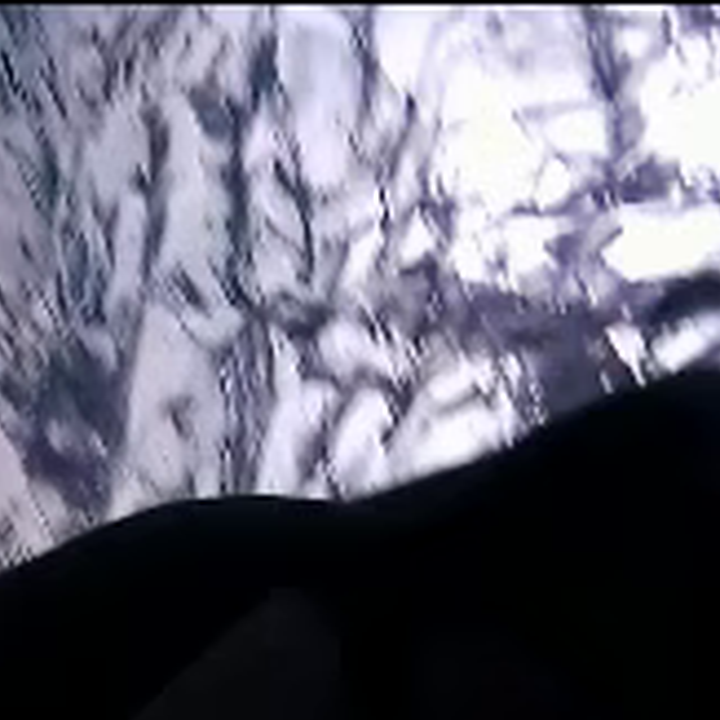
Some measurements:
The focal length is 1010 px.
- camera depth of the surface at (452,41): 25.5 cm.
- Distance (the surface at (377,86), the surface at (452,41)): 2.2 cm.
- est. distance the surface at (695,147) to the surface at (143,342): 16.6 cm.
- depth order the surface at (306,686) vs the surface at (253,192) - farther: The surface at (253,192).
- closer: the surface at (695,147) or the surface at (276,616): The surface at (276,616).
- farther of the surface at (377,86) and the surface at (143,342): The surface at (143,342).
